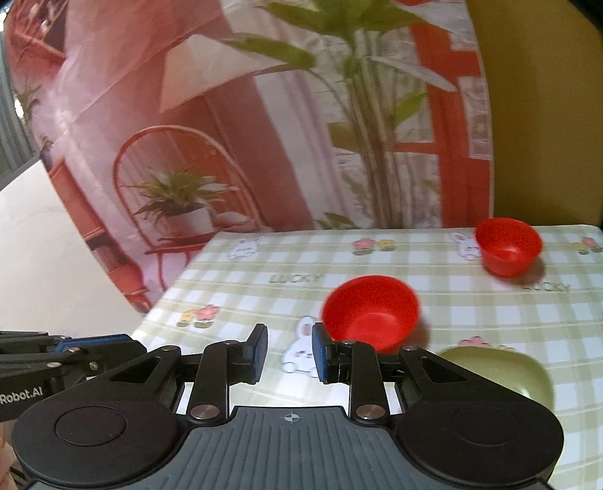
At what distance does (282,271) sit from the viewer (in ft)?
1.658

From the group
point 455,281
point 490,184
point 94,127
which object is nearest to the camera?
point 455,281

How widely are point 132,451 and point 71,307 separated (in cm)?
131.3

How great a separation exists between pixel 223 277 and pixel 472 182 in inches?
20.11

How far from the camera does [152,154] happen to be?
1.910 ft

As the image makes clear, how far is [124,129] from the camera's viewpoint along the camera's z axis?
0.540 m

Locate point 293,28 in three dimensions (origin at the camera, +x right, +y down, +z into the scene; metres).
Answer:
(0.009, -0.382, 0.340)

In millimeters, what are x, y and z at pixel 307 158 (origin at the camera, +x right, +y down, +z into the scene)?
(37, -202, 521)

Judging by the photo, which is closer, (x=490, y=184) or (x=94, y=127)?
(x=490, y=184)

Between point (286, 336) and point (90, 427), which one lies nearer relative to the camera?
point (90, 427)

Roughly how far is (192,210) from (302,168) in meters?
0.322

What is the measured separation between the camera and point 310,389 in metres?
0.304

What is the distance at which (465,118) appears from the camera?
0.355 m

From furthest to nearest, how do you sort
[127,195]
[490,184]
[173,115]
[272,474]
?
[127,195]
[173,115]
[490,184]
[272,474]

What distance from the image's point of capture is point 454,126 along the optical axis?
1.223 feet

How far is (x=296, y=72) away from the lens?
398 millimetres

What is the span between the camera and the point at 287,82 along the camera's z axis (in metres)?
0.414

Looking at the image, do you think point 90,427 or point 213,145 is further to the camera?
point 213,145

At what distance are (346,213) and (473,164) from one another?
289mm

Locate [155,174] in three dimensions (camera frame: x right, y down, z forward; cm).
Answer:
(-33.3, -22.2, 62.6)

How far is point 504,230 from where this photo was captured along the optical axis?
0.354 meters

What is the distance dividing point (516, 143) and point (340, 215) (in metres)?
0.403

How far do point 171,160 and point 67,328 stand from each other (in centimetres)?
97.3
